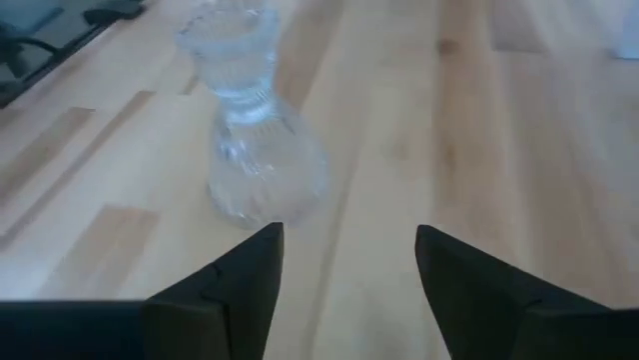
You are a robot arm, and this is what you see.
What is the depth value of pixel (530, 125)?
197 millimeters
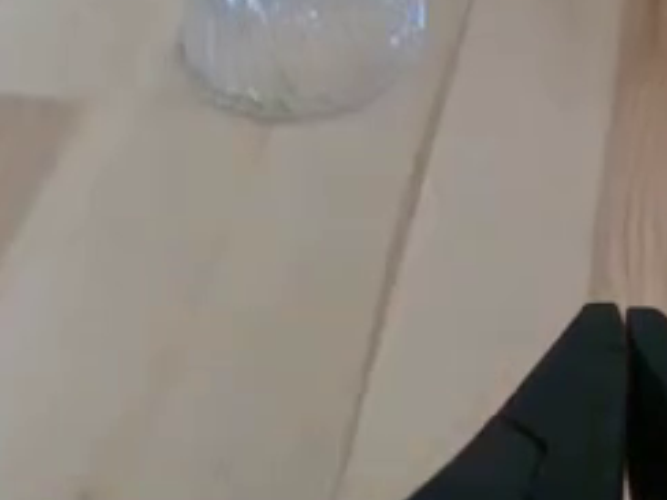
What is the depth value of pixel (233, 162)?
237 millimeters
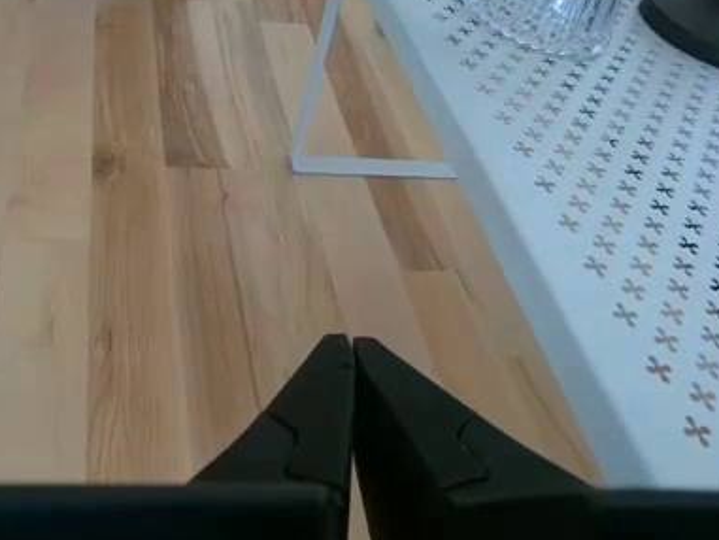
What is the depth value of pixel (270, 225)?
360 millimeters
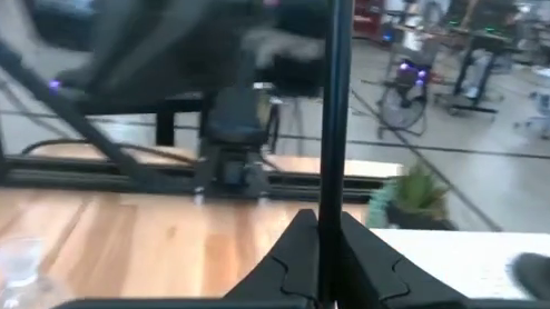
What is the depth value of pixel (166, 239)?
506 millimeters
